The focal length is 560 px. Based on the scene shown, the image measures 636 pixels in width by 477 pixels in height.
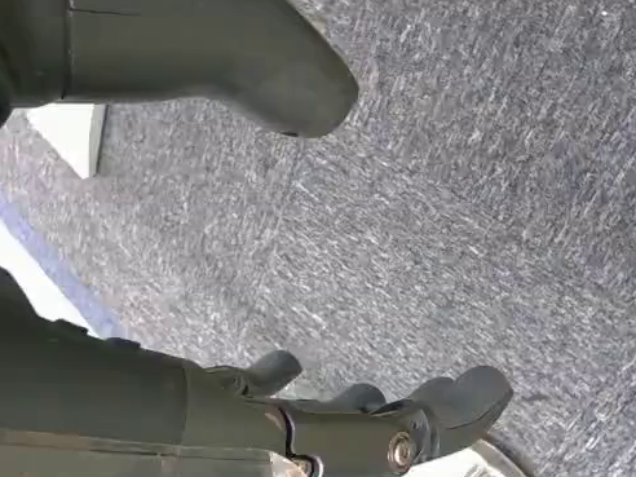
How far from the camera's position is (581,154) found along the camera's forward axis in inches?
21.62

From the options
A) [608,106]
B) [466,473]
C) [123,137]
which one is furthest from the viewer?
[123,137]

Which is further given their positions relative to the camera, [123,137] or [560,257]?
[123,137]

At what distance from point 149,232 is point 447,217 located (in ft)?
1.996

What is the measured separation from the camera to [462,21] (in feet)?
1.937

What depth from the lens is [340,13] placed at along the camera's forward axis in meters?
0.682

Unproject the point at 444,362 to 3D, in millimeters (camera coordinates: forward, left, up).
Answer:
(727, -167, -164)

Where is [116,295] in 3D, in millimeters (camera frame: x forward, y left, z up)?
(1193, 415, -119)

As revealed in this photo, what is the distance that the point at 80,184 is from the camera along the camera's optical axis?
1.156 metres

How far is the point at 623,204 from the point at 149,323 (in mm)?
914

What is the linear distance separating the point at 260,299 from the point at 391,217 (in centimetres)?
30.2

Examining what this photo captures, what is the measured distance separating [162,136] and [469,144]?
545mm

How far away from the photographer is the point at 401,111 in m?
0.664

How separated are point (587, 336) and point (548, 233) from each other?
4.88 inches

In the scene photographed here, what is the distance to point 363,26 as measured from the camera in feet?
2.185

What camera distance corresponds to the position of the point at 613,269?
558mm

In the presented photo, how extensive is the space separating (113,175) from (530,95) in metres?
0.786

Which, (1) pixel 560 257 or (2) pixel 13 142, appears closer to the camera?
(1) pixel 560 257

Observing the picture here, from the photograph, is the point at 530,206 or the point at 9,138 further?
the point at 9,138

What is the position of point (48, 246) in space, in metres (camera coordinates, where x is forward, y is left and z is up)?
(1.322, 0.613, -0.019)

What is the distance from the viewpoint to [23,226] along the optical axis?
136.6 centimetres

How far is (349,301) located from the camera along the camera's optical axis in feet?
2.618

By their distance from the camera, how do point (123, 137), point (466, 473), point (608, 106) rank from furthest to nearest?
1. point (123, 137)
2. point (466, 473)
3. point (608, 106)
